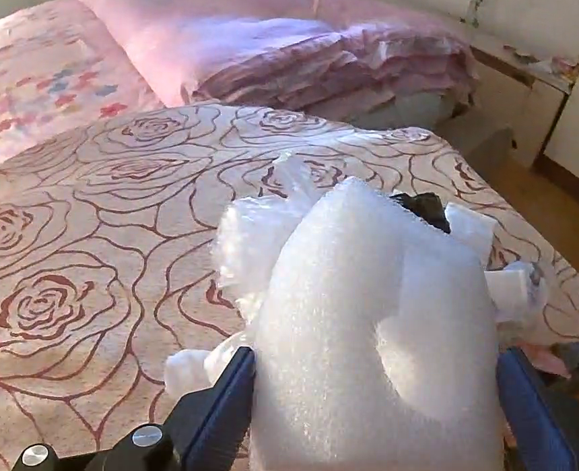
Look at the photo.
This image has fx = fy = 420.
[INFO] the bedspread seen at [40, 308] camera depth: 0.233 meters
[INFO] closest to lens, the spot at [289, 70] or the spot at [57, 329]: The spot at [57, 329]
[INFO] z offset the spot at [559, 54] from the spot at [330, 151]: 1.137 meters
